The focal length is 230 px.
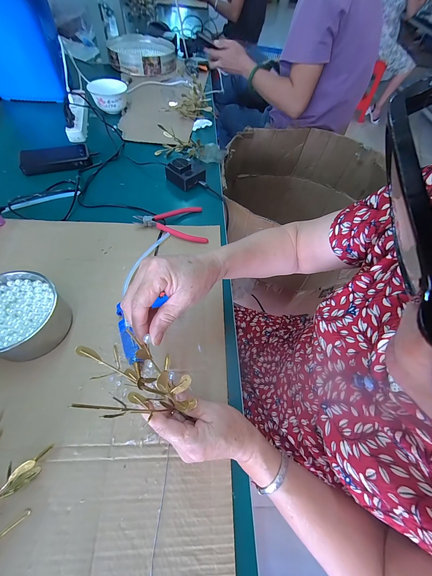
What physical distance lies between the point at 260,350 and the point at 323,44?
91.1 centimetres

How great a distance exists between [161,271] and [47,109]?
40.48 inches

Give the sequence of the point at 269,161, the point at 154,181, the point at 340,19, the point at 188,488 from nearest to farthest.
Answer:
the point at 188,488, the point at 154,181, the point at 340,19, the point at 269,161

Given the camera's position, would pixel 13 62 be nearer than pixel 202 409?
No

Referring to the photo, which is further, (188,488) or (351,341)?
(188,488)

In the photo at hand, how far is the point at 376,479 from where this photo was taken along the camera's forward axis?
0.195 m

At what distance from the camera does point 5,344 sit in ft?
0.984

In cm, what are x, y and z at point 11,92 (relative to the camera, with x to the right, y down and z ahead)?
(-69.9, -66.8, 77.3)

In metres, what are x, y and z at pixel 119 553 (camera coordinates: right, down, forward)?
(-0.102, 0.282, 0.240)

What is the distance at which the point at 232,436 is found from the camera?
25.0 cm

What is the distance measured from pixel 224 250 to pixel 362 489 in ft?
0.909

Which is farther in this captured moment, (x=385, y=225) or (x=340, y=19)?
(x=340, y=19)

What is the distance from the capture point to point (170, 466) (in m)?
0.281

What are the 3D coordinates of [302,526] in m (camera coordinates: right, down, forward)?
(0.095, 0.262, 0.248)

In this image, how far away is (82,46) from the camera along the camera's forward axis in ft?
3.914

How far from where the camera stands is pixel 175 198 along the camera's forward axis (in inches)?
22.77

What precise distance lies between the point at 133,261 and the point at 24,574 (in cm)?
39.8

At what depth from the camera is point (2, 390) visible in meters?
0.317

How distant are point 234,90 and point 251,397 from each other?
4.762ft

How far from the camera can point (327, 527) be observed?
244 mm

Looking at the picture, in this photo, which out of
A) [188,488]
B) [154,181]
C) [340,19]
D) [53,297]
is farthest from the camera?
[340,19]

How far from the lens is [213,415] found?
0.841 feet

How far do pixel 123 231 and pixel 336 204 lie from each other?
0.955m
